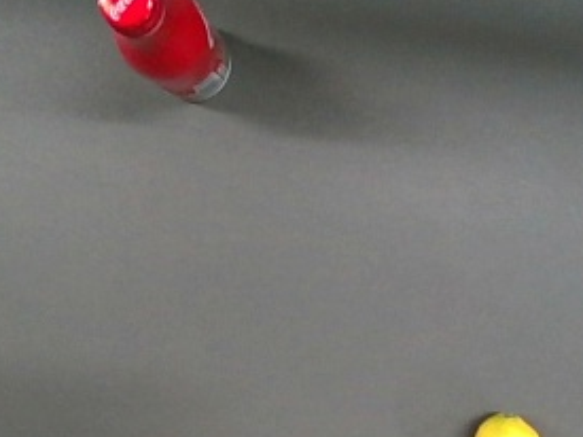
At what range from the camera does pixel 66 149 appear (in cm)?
58.3

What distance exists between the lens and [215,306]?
0.588m

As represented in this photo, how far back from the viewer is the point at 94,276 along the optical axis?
23.13 inches

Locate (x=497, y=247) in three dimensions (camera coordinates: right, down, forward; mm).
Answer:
(142, 20, 582)

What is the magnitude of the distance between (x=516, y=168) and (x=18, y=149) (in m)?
0.342

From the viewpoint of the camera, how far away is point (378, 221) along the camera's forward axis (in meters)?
0.582

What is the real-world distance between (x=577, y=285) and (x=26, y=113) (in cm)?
39.8

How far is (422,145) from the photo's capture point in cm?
57.9

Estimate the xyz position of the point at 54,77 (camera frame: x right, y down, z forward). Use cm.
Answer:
(-16.2, -9.5, 58.2)

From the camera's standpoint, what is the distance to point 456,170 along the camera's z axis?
0.580 metres

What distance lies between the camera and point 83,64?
58.1cm

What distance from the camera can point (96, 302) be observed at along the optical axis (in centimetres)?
58.8

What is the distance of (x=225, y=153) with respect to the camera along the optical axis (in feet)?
1.905

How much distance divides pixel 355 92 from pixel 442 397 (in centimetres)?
22.2

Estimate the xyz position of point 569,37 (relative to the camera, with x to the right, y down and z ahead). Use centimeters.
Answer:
(18.5, -12.0, 57.5)

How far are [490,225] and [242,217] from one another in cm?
17.1

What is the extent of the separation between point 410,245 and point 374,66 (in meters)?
0.123

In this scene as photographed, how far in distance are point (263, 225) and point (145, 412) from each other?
0.521 feet
